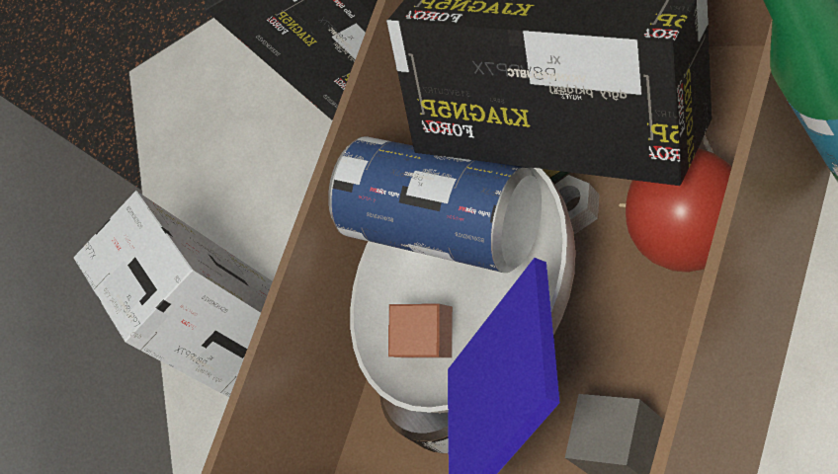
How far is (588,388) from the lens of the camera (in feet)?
2.780

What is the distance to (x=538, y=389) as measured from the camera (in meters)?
0.683

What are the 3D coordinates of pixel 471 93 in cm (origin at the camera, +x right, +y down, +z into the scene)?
(3.1, -8.4, 78.2)

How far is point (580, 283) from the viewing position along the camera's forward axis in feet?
2.902

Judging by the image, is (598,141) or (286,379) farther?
(286,379)

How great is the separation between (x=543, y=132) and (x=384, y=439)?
10.21 inches

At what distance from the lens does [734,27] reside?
0.879 m

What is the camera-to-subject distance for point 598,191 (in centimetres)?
90.9

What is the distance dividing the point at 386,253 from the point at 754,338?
0.263 metres

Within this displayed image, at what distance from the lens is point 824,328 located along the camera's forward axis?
786 mm

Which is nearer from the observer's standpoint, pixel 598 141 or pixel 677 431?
pixel 677 431

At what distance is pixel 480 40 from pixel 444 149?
0.089m

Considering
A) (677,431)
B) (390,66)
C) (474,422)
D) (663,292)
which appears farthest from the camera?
(390,66)

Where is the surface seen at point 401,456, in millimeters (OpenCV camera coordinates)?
(-12, 148, 900)

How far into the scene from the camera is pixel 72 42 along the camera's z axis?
3.023m

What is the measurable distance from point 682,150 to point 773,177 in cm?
5.4

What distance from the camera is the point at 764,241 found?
2.460 feet
